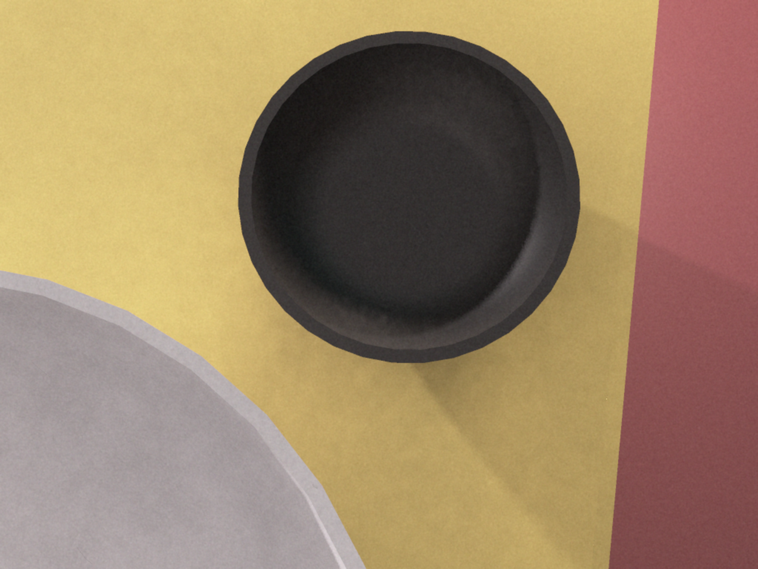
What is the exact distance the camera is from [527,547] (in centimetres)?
24.1

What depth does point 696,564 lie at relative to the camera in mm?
671

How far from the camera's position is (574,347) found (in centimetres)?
24.9

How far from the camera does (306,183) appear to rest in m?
0.25

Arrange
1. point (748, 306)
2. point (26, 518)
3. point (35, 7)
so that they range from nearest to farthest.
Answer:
point (26, 518)
point (35, 7)
point (748, 306)

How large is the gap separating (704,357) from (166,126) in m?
0.52

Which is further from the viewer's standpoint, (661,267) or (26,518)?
(661,267)

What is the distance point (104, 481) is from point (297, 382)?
1.95 inches

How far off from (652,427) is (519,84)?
0.49 metres

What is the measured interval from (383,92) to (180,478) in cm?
10.2

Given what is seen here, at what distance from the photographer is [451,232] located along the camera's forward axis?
0.820 feet

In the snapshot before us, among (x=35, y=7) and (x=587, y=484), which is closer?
(x=587, y=484)

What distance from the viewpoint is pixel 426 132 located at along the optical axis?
9.99 inches

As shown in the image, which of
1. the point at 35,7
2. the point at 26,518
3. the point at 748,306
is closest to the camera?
the point at 26,518

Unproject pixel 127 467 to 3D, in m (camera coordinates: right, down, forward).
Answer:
(-0.056, 0.041, 0.229)

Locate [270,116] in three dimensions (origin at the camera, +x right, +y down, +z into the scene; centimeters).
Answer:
(-2.5, -3.8, 23.6)

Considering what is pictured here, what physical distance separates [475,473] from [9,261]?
0.410 feet

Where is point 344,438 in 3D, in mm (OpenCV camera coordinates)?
(-8, 37, 245)

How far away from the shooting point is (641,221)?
2.331 feet

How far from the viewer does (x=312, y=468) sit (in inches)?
9.62

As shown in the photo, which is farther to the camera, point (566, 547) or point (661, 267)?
point (661, 267)

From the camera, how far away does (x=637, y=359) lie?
2.277ft

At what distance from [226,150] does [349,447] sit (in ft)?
0.26
